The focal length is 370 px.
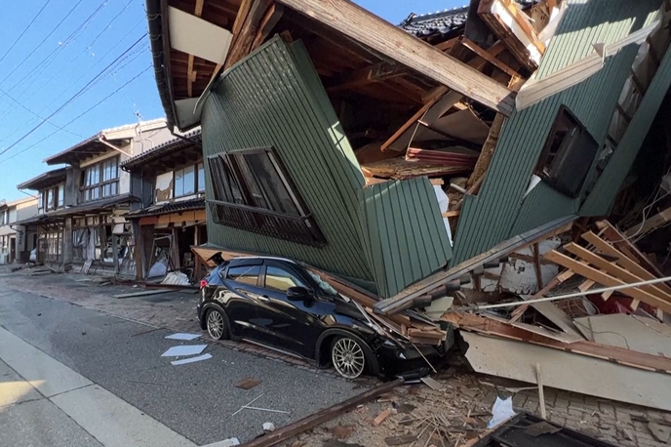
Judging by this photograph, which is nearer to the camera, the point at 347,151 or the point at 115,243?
the point at 347,151

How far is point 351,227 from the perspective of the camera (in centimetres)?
527

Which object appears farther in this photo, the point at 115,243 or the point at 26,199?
the point at 26,199

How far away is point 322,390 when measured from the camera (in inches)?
186

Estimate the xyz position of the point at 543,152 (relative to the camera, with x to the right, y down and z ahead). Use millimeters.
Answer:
(3476, -1181, 6121)

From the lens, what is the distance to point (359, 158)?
670 cm

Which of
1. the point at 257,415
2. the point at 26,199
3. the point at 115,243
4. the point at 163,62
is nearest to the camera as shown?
the point at 257,415

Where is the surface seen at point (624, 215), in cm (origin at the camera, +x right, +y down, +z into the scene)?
(697, -20, 884)

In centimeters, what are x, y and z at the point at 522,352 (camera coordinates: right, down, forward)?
(244, 169, 480)

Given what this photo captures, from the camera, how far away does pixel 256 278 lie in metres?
6.39

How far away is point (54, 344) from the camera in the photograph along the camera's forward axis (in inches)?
273

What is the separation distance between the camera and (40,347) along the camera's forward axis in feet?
21.9

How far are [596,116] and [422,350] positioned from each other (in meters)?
5.61

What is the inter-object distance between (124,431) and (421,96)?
5.81 metres

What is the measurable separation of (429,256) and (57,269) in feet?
84.4

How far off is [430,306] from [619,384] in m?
2.30

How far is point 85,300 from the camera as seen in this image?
12.1 m

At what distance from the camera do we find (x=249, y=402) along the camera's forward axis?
442 centimetres

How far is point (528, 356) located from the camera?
4758 millimetres

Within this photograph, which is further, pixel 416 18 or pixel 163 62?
pixel 416 18

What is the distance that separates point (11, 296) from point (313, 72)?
1511cm

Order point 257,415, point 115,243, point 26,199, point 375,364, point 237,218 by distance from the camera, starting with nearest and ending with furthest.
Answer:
1. point 257,415
2. point 375,364
3. point 237,218
4. point 115,243
5. point 26,199

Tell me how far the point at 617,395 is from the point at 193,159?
14.4 metres
